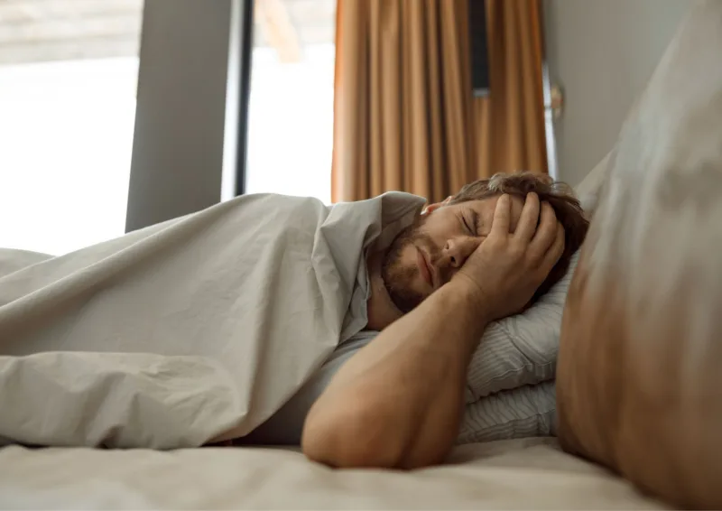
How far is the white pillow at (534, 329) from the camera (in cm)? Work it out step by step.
Edge pixels: (579, 252), (466, 403)
Real span ≈ 26.1 cm
Apparent span = √((579 − 466)² + (403 − 252)²) = 189 px
Focal length ≈ 510 px
Distance = focal length × real span ÷ apparent span = 510 × 26.1 ÷ 189 = 70.4 cm
